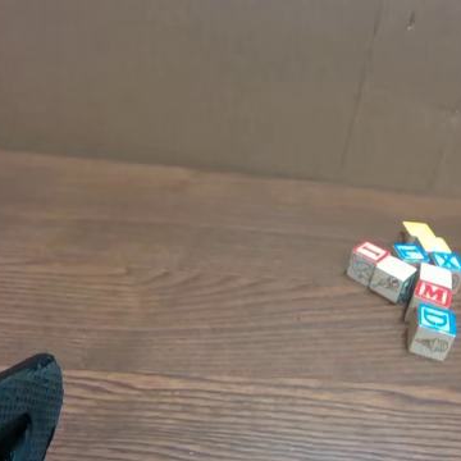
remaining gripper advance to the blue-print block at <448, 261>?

29.0 centimeters

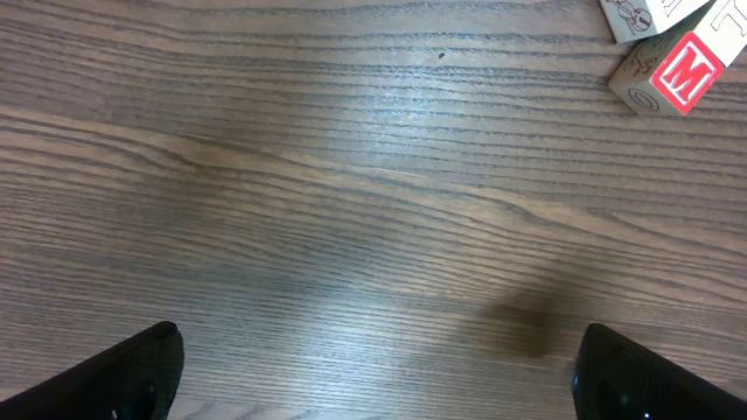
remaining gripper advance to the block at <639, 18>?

14.1 centimeters

